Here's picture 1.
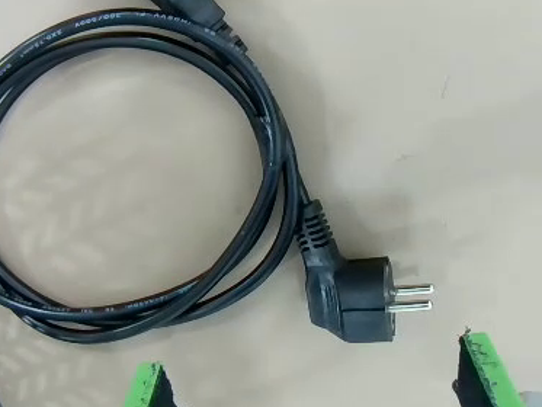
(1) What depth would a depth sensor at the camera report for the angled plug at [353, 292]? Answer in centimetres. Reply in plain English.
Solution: Maybe 20.9 cm.
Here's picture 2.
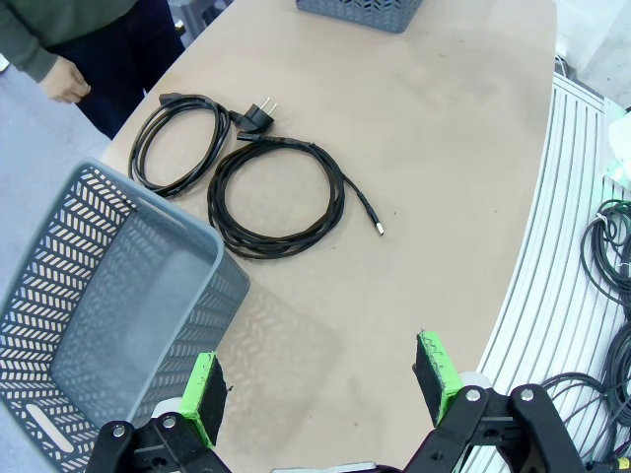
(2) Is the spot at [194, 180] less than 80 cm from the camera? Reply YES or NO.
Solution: YES
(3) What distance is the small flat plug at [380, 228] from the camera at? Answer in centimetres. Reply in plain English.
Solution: Somewhere near 40.0 cm.
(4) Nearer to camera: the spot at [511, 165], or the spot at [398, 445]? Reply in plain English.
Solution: The spot at [398, 445] is closer.
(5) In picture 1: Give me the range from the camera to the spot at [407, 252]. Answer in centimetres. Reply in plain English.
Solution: Looks like 23.7 cm.
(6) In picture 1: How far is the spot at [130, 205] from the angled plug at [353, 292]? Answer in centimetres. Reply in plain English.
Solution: I'd say 10.3 cm.
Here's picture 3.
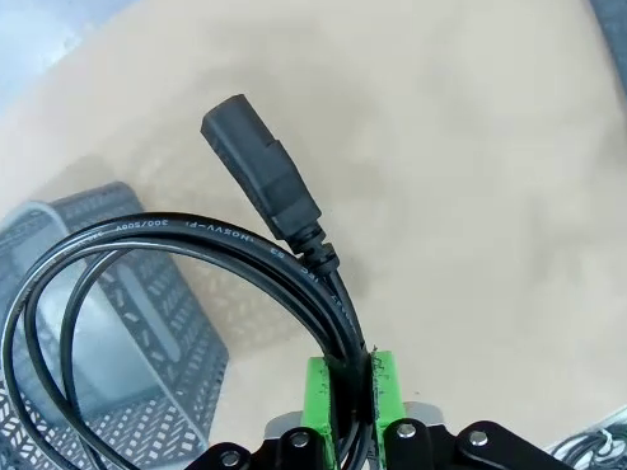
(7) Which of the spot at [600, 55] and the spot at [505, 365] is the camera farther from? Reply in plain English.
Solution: The spot at [505, 365] is deeper.
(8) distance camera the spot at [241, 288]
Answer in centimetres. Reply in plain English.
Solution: Looks like 40.6 cm.
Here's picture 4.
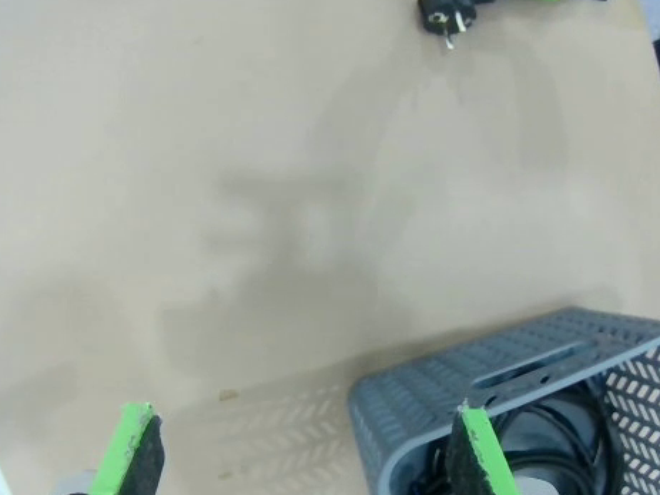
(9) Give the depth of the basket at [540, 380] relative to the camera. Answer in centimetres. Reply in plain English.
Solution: Somewhere near 24.2 cm.
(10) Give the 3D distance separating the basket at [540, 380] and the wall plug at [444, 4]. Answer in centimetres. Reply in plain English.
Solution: Somewhere around 23.6 cm.
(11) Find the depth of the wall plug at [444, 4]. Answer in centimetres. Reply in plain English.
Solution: Looks like 30.6 cm.
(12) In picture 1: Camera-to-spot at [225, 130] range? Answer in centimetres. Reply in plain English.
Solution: 22.1 cm from the camera.
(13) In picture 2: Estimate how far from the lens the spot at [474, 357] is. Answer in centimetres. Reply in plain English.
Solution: It's about 35.9 cm away.
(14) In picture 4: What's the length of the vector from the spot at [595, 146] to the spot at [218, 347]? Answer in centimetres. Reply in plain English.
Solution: The distance is about 31.5 cm.
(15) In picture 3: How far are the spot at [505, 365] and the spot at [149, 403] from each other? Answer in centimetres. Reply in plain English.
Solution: My estimate is 36.2 cm.
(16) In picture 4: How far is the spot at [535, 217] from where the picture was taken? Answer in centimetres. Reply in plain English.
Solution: It's roughly 35.7 cm from the lens.
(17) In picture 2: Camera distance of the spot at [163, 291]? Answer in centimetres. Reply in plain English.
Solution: About 40.7 cm.
